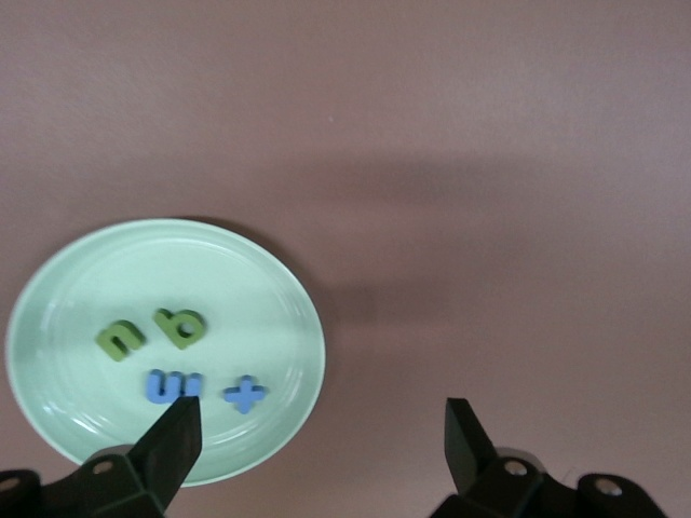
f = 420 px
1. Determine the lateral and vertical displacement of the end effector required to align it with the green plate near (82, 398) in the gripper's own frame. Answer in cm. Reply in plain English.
The alignment correction needed for the green plate near (82, 398) in the gripper frame is 17.8 centimeters left and 4.4 centimeters down.
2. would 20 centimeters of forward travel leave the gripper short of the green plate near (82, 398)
No.
